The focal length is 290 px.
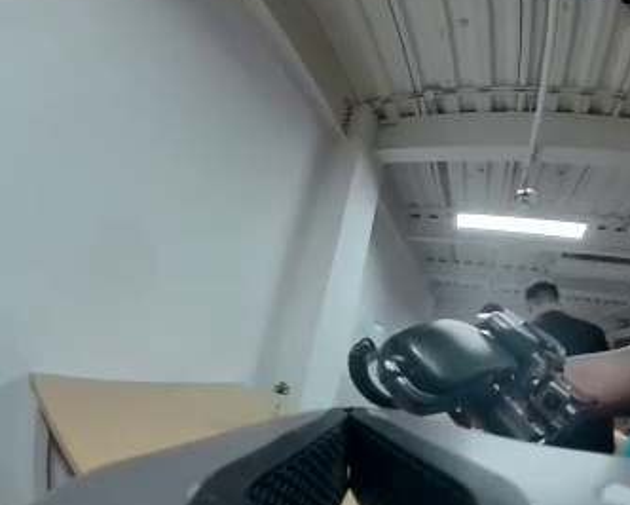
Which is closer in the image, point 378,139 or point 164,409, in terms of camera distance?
point 164,409

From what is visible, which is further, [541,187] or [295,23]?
[541,187]

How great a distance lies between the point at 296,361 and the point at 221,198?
3.180ft

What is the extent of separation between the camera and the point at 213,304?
1250 millimetres

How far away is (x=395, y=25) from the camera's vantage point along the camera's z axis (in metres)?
1.417

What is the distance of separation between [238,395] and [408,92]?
7.091 ft

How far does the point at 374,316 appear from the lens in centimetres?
301.2

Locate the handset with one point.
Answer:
(458, 361)

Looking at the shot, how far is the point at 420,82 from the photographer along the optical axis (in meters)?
1.752

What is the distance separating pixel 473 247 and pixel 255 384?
147.42 inches

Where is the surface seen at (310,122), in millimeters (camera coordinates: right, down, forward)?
(-37, -837, 1777)

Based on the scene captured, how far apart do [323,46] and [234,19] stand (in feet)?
2.115

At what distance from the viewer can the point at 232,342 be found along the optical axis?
1349mm

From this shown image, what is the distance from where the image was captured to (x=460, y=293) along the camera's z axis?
485.7 cm

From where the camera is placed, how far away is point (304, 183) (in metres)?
1.775

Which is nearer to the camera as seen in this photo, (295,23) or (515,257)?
(295,23)

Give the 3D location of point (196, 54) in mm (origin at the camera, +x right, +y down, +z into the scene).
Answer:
(-499, -829, 1043)

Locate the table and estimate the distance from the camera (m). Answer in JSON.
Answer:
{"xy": [135, 418], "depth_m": 0.638}

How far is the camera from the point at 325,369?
1.680 m
